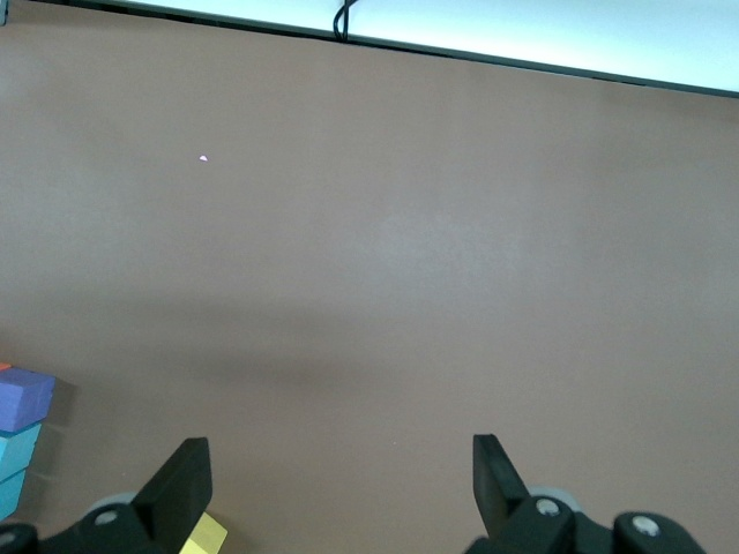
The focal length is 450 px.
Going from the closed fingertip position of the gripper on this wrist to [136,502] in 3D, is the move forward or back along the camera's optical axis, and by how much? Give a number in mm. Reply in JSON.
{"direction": "back", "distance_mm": 50}

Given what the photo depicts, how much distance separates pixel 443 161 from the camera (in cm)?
62.3

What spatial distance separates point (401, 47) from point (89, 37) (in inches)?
17.01

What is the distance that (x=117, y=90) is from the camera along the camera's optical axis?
613mm

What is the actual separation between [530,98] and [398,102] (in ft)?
0.608

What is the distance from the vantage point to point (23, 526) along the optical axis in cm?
9.9

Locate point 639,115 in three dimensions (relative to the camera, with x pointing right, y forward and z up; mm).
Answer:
(378, 627, 231)

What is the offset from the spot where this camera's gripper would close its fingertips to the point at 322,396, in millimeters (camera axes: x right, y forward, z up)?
(-58, 459, -104)

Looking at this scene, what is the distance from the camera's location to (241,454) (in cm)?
62.1

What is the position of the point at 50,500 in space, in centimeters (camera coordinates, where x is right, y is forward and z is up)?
(-44.9, 61.7, -30.9)

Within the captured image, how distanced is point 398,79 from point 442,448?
521 millimetres

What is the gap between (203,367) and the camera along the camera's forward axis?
619 mm

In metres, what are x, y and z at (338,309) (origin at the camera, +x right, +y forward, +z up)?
(-0.046, 0.622, -0.043)

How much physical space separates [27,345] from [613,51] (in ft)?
2.973

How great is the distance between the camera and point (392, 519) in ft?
2.054

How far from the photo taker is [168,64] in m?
0.614

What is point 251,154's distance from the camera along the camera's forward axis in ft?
2.025

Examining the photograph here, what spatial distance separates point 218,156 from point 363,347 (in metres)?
0.333

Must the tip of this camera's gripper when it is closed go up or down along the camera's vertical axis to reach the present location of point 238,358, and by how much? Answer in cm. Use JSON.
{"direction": "down", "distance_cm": 5.1}

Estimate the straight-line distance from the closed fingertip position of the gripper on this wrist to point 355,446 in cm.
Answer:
49.3

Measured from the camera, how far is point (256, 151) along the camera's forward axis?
617mm

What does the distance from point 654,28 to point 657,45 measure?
0.028 meters
